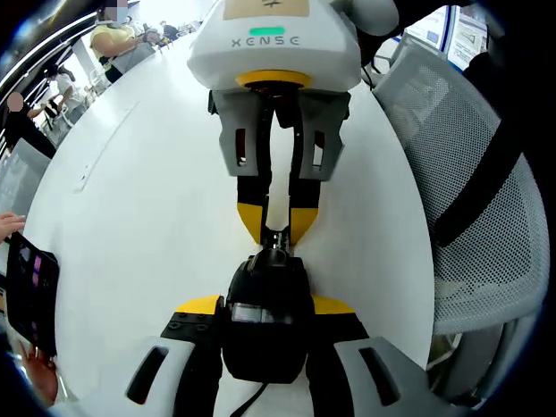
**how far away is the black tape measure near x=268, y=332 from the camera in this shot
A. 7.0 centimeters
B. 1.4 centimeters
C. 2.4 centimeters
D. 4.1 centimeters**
A

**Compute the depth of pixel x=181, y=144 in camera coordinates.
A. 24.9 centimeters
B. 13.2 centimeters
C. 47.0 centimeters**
A

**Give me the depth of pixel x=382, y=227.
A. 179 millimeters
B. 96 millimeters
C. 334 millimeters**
A

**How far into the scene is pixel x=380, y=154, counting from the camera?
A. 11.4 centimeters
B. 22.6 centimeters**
B

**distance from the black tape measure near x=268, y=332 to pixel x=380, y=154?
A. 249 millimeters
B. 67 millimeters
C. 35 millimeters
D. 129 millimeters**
A

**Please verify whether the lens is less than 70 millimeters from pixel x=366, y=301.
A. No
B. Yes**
A

